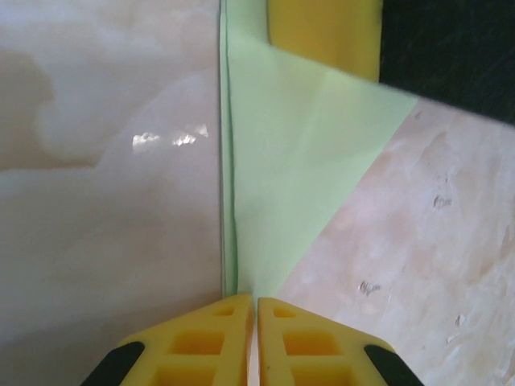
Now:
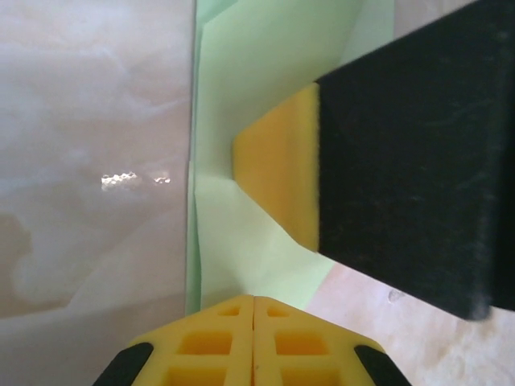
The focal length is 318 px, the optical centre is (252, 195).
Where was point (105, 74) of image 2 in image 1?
out of view
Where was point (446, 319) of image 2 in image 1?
[491, 237]
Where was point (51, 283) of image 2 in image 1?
[78, 139]
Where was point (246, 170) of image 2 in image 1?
[286, 19]
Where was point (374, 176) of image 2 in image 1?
out of view
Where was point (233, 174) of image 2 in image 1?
[270, 40]
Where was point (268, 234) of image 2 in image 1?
[308, 114]
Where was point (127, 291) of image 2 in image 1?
[159, 158]
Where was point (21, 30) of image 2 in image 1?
out of view
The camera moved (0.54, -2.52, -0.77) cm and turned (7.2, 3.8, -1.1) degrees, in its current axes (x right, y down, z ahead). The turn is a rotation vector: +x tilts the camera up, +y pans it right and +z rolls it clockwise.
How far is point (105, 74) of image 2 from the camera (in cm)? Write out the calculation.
Match in image 1: out of view, so can't triangulate
Depth ≈ 7.8 cm
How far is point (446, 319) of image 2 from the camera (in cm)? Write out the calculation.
Match in image 1: (491, 237)
Lens distortion: small
Corrected for the turn = (491, 237) rotated by (-7.2, -3.8, 1.1) degrees = (464, 280)
Shift in y = 280 - 319 = -39 px
Pixels from centre = 280 - 195 = 85 px
Depth = (focal length * move down - pixels from centre * move ahead) / shift = (318 * (-2.52) - 85 * (-0.77)) / (-39) = (-801.36 - (-65.45)) / (-39) = -735.91 / (-39) = 18.9 cm
